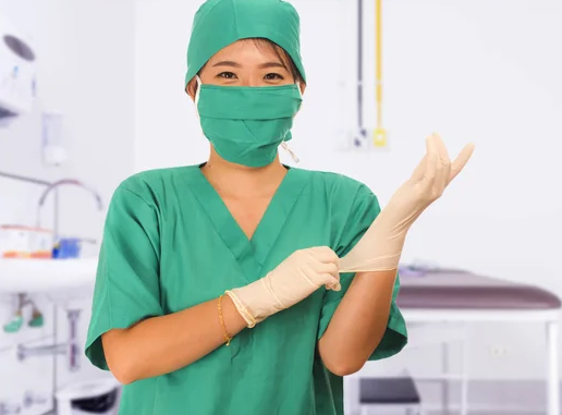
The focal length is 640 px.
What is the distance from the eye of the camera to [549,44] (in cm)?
386

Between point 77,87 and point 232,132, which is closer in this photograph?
point 232,132

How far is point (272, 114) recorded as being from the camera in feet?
2.93

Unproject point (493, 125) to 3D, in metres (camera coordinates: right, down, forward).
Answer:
(1.28, -0.49, 3.84)

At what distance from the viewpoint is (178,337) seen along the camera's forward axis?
792mm

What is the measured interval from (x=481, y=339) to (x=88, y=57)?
106 inches

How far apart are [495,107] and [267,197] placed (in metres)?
3.23

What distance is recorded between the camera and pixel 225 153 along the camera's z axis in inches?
36.5

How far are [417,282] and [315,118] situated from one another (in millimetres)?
1616

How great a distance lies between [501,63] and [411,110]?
613mm

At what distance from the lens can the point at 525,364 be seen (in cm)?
378

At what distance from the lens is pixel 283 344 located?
89 cm

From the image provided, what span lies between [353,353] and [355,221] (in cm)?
20

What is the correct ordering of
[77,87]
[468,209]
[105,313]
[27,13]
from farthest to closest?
1. [468,209]
2. [77,87]
3. [27,13]
4. [105,313]

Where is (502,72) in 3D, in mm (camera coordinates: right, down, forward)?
(1341, -817, 3866)

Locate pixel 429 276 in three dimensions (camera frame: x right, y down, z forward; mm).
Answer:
(690, 318, 2984)

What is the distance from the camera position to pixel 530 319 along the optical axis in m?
2.37

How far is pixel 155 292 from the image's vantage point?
881 millimetres

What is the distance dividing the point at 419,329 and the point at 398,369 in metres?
1.11

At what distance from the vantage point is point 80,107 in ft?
10.1

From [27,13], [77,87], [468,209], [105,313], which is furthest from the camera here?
[468,209]

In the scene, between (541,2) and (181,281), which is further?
(541,2)

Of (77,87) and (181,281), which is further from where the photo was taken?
(77,87)
